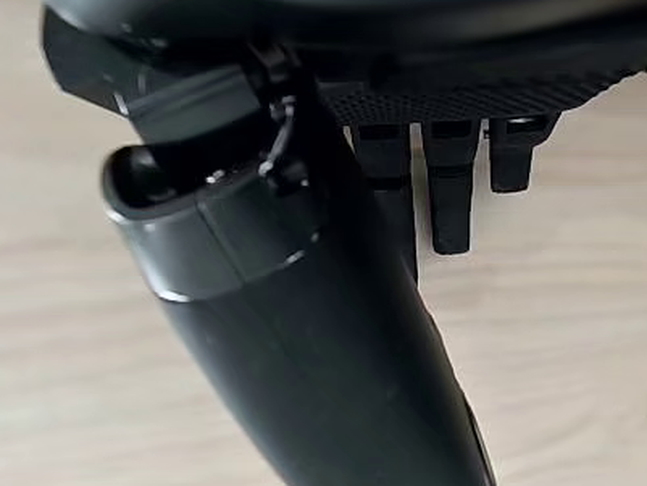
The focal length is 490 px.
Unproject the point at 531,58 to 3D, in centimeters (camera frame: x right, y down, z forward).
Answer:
(2.4, -2.2, 5.5)

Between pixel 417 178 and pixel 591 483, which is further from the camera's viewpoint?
pixel 591 483

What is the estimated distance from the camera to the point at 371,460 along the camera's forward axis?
71 millimetres

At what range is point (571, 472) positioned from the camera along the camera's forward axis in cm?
23.1

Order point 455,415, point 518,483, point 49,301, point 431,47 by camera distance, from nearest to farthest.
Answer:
1. point 431,47
2. point 455,415
3. point 49,301
4. point 518,483

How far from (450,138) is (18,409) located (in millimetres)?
159

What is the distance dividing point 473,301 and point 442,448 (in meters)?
0.13

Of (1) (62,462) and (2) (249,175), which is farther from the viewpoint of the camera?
(1) (62,462)

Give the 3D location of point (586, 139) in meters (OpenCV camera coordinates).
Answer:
(0.111, -0.044, 0.194)

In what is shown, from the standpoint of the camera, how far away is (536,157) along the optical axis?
0.19 meters

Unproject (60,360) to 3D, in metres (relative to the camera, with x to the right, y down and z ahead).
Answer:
(-0.081, 0.037, 0.166)

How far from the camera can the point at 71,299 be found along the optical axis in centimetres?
16.3

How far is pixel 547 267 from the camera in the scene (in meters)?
0.20

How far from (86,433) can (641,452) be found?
0.851ft

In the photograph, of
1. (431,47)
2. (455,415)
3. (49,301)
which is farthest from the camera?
(49,301)

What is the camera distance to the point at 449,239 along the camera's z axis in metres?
0.18

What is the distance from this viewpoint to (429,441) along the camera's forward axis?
0.241 ft

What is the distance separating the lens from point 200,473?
7.25 inches

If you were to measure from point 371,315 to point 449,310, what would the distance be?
0.462ft

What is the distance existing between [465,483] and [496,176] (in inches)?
4.54

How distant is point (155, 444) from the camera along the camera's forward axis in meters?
0.18

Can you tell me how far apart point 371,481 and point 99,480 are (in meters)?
0.14
